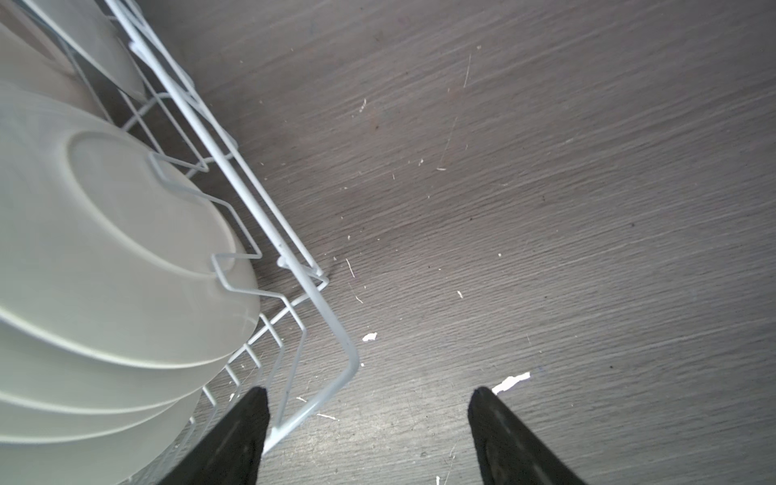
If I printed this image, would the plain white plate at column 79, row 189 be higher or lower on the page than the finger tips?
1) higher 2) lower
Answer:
1) higher
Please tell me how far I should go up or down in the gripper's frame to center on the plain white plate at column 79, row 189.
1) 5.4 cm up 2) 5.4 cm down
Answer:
1) 5.4 cm up
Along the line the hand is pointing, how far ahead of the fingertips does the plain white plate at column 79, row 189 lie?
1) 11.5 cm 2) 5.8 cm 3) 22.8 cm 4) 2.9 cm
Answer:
2) 5.8 cm
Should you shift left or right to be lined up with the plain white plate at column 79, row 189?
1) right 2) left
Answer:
2) left
